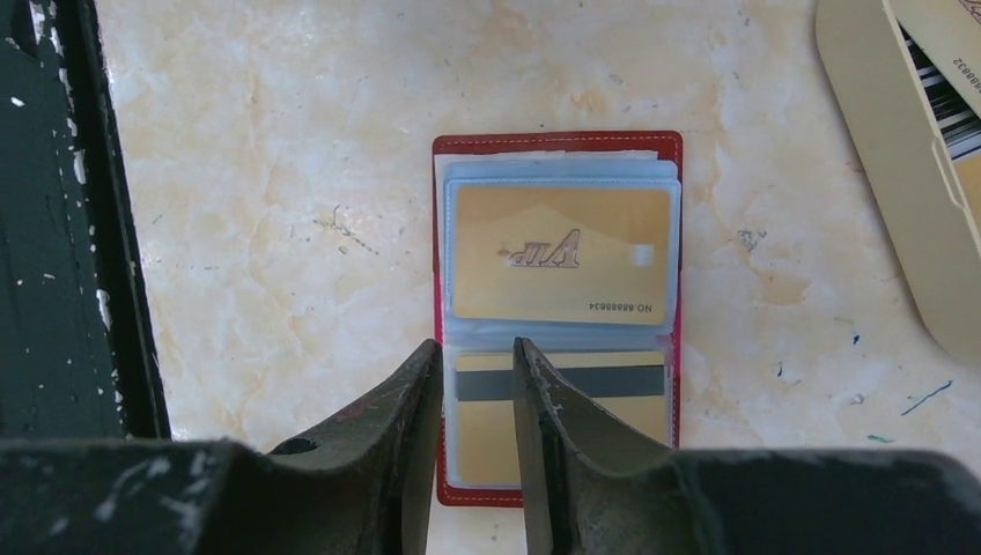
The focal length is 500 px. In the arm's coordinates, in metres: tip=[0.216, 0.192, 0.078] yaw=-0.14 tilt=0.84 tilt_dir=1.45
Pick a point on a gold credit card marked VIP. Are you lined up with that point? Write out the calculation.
Gold credit card marked VIP: pixel (560, 248)
Going straight down, the gripper lands at: (483, 327)
Error right in the picture ≈ 0.031 m
Error up in the picture ≈ 0.033 m
Picture right, in the arm's axes = (cos(yaw), sin(yaw)) = (cos(-0.14), sin(-0.14)) = (0.990, -0.140)
Picture up, in the arm's axes = (-sin(yaw), cos(yaw)) = (0.140, 0.990)
Move = error right × picture right + error up × picture up = 0.031 × (0.990, -0.140) + 0.033 × (0.140, 0.990) = (0.035, 0.028) m
New position = tip + move = (0.216, 0.192) + (0.035, 0.028) = (0.251, 0.220) m
Length of the move = √(0.035² + 0.028²) = 0.045 m
Lined up (within 0.02 m)? 0.045 ≥ 0.02, so no
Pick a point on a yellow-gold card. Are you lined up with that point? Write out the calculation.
Yellow-gold card: pixel (621, 378)
Going straight down, the gripper lands at: (483, 327)
Error right in the picture ≈ 0.058 m
Error up in the picture ≈ -0.021 m
Picture right, in the arm's axes = (cos(yaw), sin(yaw)) = (cos(-0.14), sin(-0.14)) = (0.990, -0.140)
Picture up, in the arm's axes = (-sin(yaw), cos(yaw)) = (0.140, 0.990)
Move = error right × picture right + error up × picture up = 0.058 × (0.990, -0.140) + (-0.021) × (0.140, 0.990) = (0.054, -0.029) m
New position = tip + move = (0.216, 0.192) + (0.054, -0.029) = (0.270, 0.163) m
Length of the move = √(0.054² + (-0.029)²) = 0.061 m
Lined up (within 0.02 m)? 0.061 ≥ 0.02, so no
